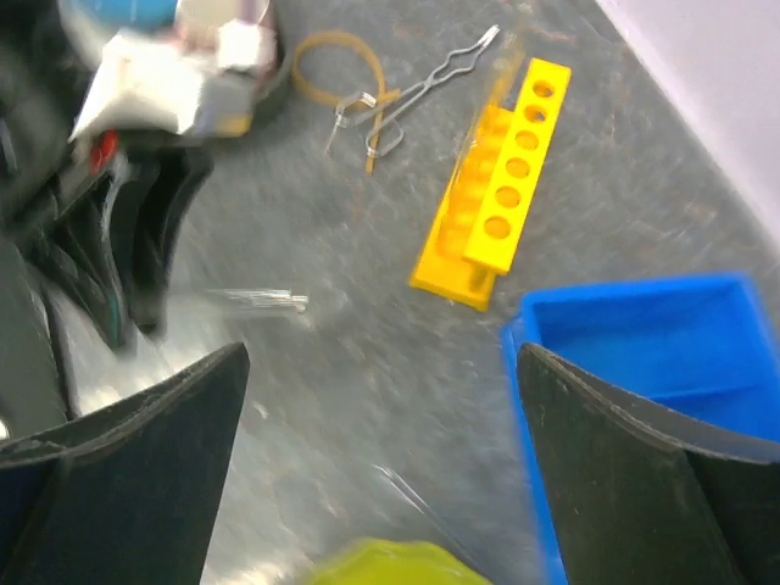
Prompt: Relative to the gripper's fingertips, which is farther away, the yellow-green dotted plate at [390, 567] or the blue bin at [634, 330]?
Response: The blue bin.

Prompt: The yellow holed rack at [506, 183]: which way does the blue bin at [634, 330] have to move to get there, right or left?
Response: Left.

Prompt: Moving the yellow holed rack at [506, 183] toward the blue bin at [634, 330]: up or down, as seen in the picture?
Response: Down.

